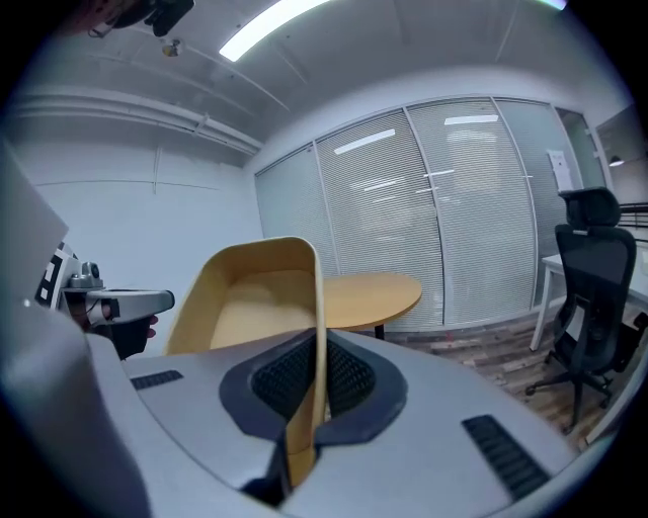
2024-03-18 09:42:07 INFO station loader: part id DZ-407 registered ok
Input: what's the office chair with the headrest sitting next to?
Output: it's next to a white desk on the right side.
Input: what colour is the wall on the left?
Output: white
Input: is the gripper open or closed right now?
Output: closed, or nearly so, around the tan object
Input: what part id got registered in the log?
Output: DZ-407
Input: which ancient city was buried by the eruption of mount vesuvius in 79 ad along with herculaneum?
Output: pompeii
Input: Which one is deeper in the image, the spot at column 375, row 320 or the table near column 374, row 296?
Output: The table near column 374, row 296
